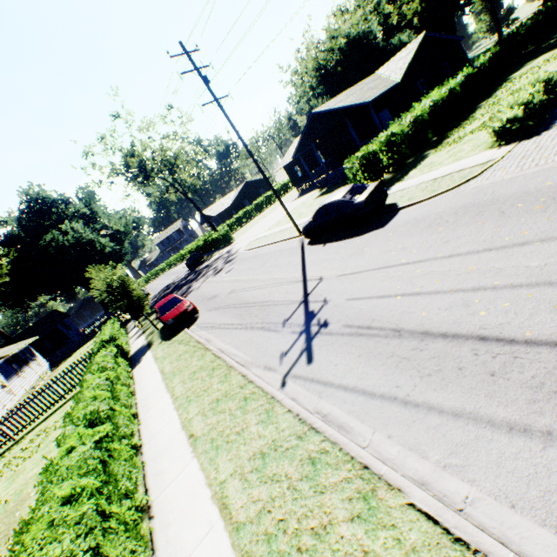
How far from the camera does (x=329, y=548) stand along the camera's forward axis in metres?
3.25

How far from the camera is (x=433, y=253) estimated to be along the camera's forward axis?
7262mm

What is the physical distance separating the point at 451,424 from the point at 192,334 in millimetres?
11615

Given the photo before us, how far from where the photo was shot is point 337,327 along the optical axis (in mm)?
7062

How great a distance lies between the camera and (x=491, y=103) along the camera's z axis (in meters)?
17.9

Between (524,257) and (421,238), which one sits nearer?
(524,257)

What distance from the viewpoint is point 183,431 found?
7027 mm

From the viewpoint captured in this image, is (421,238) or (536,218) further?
(421,238)

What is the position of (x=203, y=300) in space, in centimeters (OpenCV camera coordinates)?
(-507, 150, 1877)

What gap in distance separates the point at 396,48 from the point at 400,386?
64877 mm

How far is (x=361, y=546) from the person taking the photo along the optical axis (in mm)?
3096

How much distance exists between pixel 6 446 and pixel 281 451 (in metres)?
21.8

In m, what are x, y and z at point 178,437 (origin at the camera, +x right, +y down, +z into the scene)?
(-2.47, 3.94, 6.91)

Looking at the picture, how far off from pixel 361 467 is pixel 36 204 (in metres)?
69.3

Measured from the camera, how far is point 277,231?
24297 millimetres

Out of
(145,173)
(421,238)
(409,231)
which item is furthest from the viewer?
(145,173)

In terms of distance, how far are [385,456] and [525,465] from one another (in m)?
1.53

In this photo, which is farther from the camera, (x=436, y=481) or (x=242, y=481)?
(x=242, y=481)

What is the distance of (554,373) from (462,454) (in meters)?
1.56

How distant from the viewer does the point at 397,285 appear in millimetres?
7031

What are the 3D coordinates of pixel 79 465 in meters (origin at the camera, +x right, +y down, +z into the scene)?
(-3.52, 3.31, 4.93)

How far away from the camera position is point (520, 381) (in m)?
3.64

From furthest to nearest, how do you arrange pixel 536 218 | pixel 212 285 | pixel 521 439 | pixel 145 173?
pixel 145 173 > pixel 212 285 > pixel 536 218 > pixel 521 439
